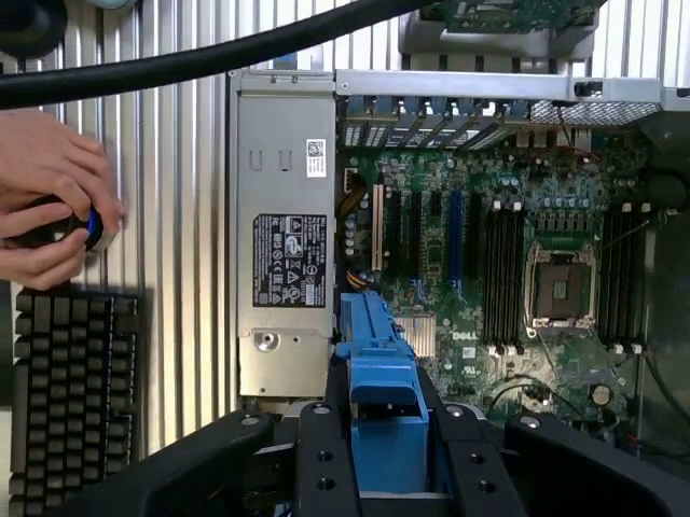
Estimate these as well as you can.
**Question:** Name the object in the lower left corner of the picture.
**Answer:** It is a black keyboard.

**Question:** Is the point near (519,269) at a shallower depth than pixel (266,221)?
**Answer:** no

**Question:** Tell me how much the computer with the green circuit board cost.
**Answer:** Can't tell from the photo.

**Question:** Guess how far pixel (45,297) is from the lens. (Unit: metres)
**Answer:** 0.429

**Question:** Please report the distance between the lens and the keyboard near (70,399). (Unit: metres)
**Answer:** 0.437

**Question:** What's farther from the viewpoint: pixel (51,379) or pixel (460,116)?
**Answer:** pixel (51,379)

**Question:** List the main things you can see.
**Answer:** I can see an open computer with a green circuit board, a black keyboard, a person's hands, a thick black cable and a black and blue gripper.

